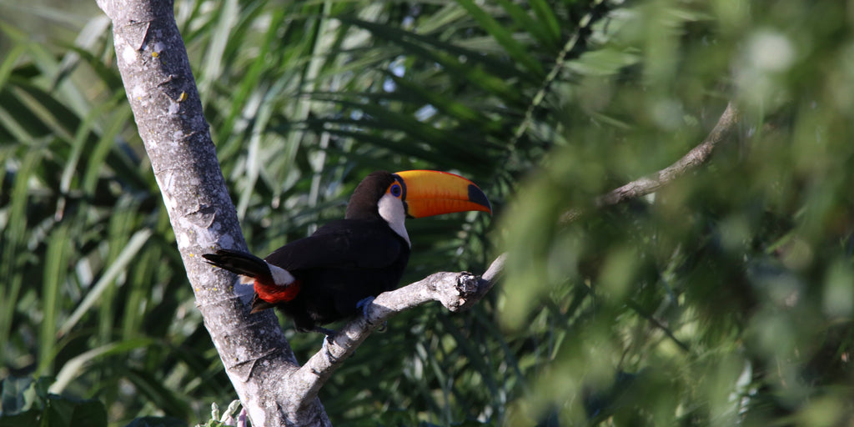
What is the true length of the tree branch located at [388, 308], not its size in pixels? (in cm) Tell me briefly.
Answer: Judging from the image, the tree branch located at [388, 308] is about 51 cm long.
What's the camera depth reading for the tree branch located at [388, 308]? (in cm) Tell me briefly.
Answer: The camera sees the tree branch located at [388, 308] at a depth of 210 cm.
